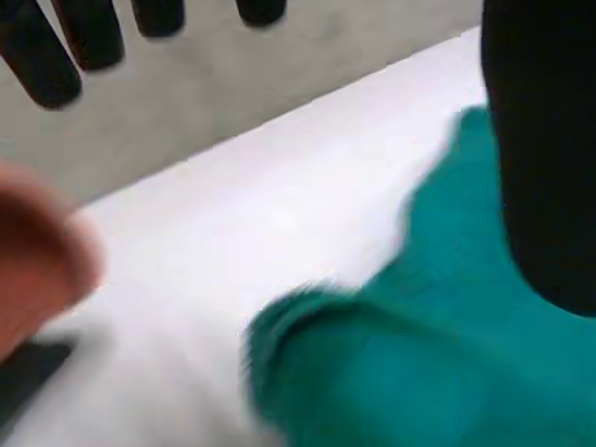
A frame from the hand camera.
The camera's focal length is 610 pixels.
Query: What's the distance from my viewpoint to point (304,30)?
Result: 70.6 cm
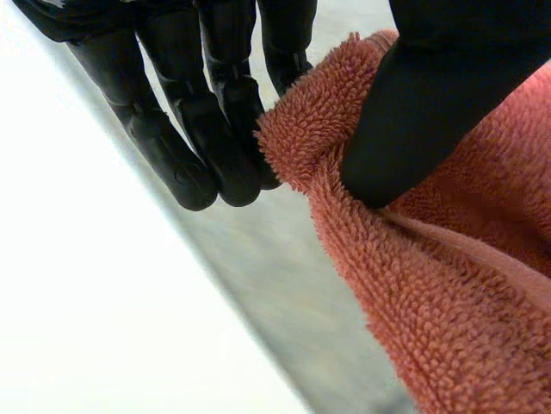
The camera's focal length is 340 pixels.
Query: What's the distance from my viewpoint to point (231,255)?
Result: 53.9 cm
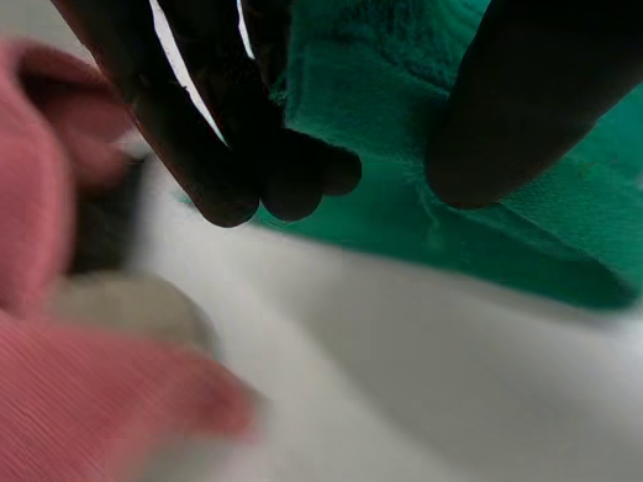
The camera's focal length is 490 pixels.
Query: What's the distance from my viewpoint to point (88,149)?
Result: 27.7 cm
